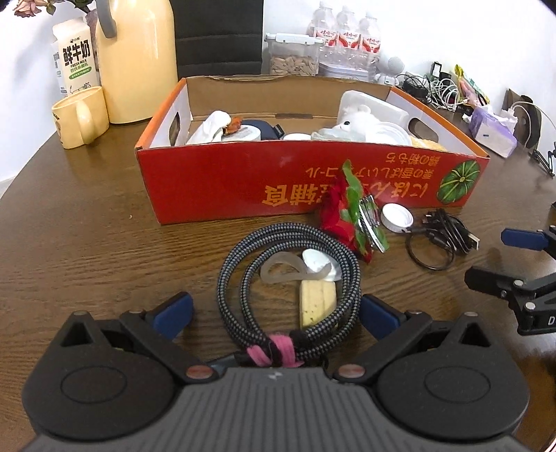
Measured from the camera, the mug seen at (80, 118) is 10.0 inches away.
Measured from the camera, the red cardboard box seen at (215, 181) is 6.9 inches away.
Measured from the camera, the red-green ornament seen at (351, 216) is 6.6 inches away.
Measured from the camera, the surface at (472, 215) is 9.4 inches away.
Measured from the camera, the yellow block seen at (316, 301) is 5.8 inches away.
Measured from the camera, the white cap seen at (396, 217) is 8.2 inches away.
